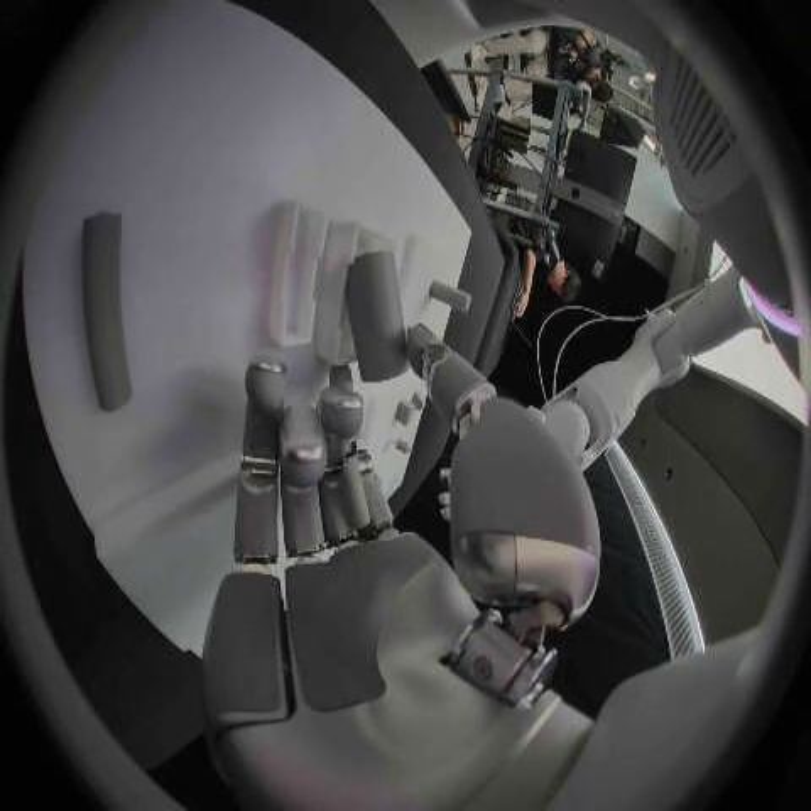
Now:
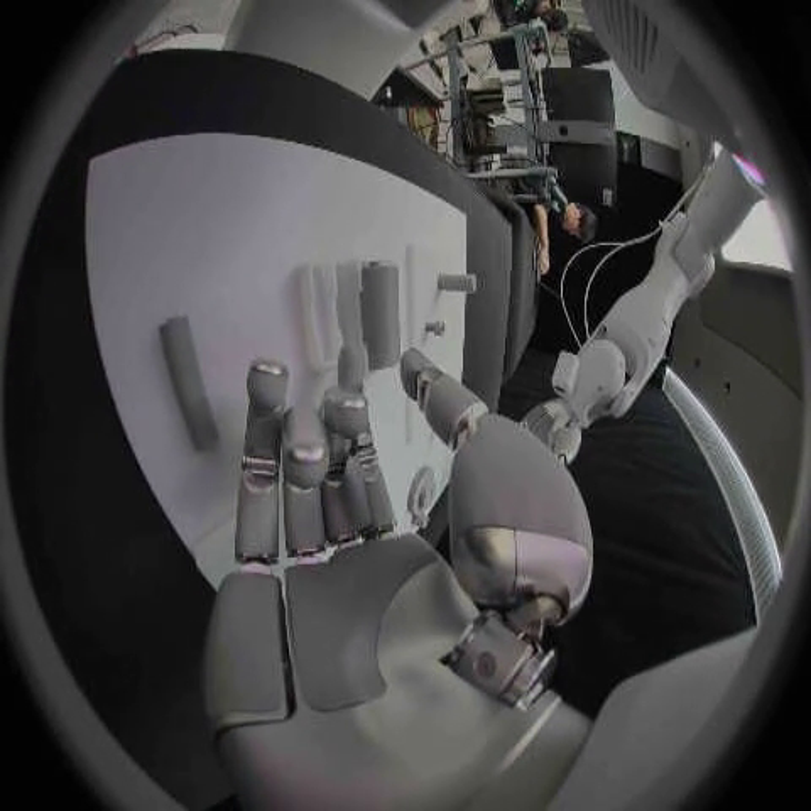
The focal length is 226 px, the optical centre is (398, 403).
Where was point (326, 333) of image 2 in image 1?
[297, 299]
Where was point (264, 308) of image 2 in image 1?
[226, 239]
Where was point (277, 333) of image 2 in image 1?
[235, 278]
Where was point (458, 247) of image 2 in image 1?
[456, 259]
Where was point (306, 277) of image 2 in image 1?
[289, 221]
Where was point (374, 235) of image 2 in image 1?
[379, 207]
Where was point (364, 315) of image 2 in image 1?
[347, 292]
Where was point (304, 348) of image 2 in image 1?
[266, 309]
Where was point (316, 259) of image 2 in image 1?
[307, 204]
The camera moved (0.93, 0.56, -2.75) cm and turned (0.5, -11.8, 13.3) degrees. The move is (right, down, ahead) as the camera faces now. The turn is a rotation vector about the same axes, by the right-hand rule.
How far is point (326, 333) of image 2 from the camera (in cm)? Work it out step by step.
In image 1: (297, 299)
Lens distortion: too large to triangulate
Depth by eye ≈ 14.1 cm
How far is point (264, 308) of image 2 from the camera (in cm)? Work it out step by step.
In image 1: (226, 239)
Lens distortion: too large to triangulate
Depth by eye ≈ 10.9 cm
